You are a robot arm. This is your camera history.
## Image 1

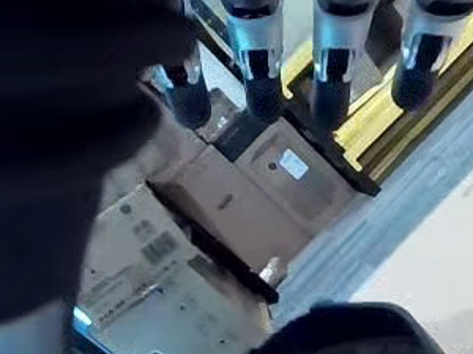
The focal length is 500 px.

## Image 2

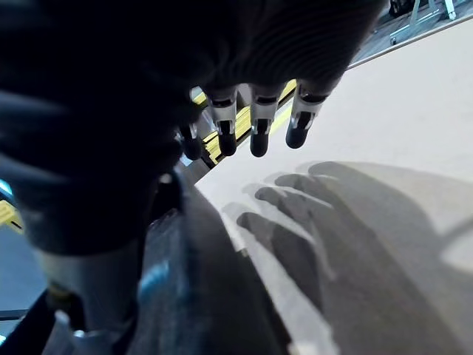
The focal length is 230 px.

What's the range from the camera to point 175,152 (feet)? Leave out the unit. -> 0.2
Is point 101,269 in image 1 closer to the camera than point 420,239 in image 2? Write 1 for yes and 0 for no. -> 0
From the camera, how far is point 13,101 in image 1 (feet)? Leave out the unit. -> 0.2
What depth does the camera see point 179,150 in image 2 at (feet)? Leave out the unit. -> 0.2
